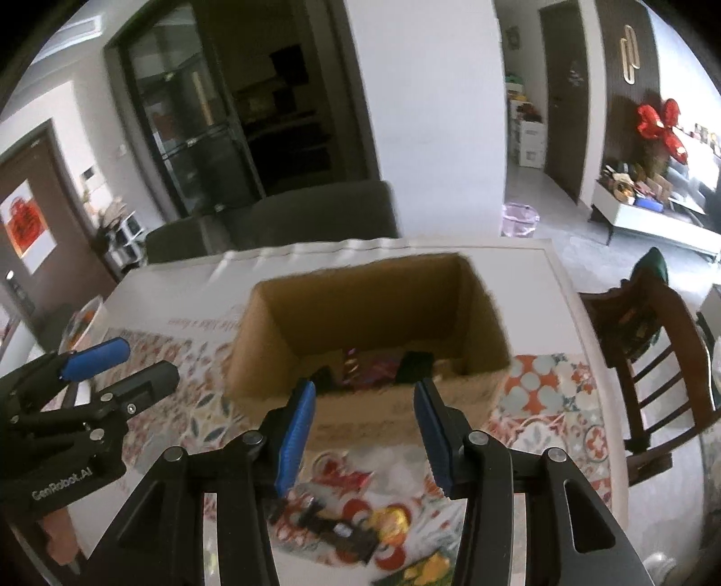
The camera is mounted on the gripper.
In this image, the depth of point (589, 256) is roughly 1447 millimetres.
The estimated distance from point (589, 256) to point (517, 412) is 1875 millimetres.
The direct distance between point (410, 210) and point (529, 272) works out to 974 millimetres.
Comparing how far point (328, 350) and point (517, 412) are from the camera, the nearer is point (517, 412).
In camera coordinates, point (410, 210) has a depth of 1315 millimetres.
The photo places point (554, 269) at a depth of 438 millimetres.
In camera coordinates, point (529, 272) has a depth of 445 millimetres.
